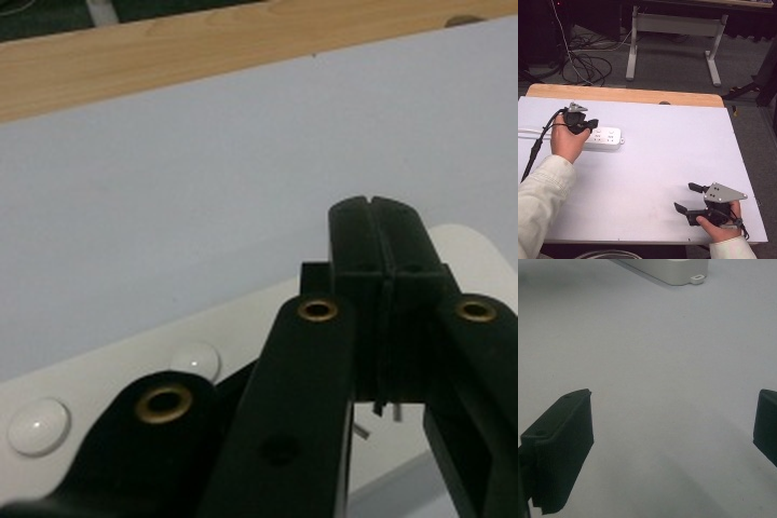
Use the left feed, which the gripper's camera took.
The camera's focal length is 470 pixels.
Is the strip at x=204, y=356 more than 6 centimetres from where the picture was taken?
yes
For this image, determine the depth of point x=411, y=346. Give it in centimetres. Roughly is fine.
I'd estimate 8 centimetres.
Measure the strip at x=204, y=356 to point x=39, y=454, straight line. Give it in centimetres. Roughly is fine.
Somewhere around 5 centimetres.
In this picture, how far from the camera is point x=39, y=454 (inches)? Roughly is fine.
5 inches, roughly.
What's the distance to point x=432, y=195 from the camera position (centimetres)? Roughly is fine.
Around 22 centimetres.
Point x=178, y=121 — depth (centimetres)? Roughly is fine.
It's roughly 25 centimetres from the lens.
